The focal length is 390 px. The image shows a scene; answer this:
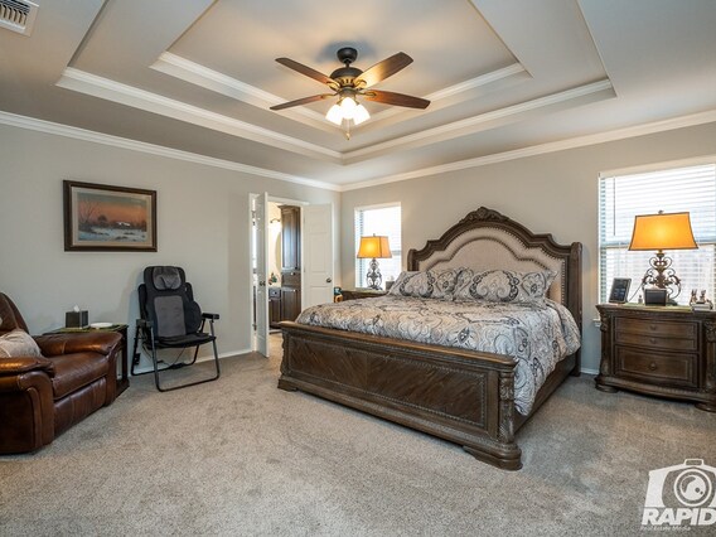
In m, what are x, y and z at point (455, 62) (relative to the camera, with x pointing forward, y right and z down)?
(3.05, 0.75, -1.59)

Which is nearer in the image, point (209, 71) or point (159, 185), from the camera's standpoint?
point (209, 71)

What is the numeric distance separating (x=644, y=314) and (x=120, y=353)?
4.89m

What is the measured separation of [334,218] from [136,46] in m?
3.90

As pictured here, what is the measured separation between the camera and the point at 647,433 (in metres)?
2.76

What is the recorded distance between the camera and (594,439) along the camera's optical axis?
8.72 feet

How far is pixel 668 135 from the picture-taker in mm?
3693

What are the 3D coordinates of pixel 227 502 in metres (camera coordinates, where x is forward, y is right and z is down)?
(1.93, -0.66, 1.17)

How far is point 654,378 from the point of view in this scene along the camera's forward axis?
3392mm

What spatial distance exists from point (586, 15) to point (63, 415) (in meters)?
4.01

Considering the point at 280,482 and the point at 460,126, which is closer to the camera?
the point at 280,482

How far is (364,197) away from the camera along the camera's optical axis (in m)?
6.08

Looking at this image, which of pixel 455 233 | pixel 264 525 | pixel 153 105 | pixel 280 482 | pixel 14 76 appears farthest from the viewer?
pixel 455 233

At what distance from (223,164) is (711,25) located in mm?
4421

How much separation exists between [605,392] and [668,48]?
2.70 m

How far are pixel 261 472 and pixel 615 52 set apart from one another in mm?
3330

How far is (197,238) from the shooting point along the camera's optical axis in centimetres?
458

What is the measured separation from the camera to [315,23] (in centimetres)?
252

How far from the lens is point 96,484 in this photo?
204 centimetres

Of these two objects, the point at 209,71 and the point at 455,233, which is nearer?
the point at 209,71

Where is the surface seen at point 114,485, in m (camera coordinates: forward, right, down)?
(2.04, -1.31, 1.16)

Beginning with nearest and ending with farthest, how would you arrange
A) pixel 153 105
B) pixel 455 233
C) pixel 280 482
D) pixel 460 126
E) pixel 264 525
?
pixel 264 525 → pixel 280 482 → pixel 153 105 → pixel 460 126 → pixel 455 233

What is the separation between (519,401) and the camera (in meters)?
2.42
